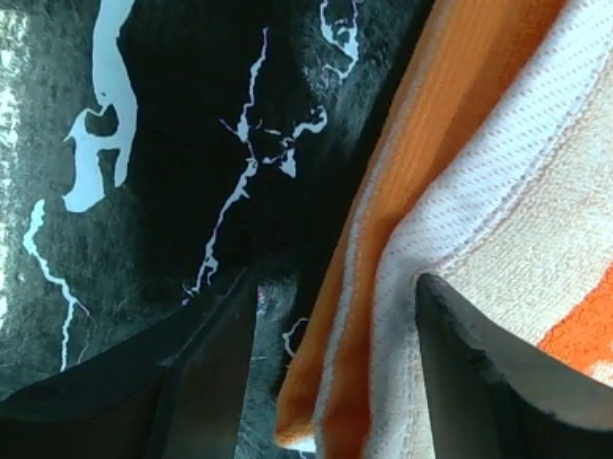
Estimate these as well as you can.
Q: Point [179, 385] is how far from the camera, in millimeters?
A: ~86 mm
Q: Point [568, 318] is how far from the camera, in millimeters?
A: ~160 mm
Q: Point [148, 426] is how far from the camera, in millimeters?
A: ~74 mm
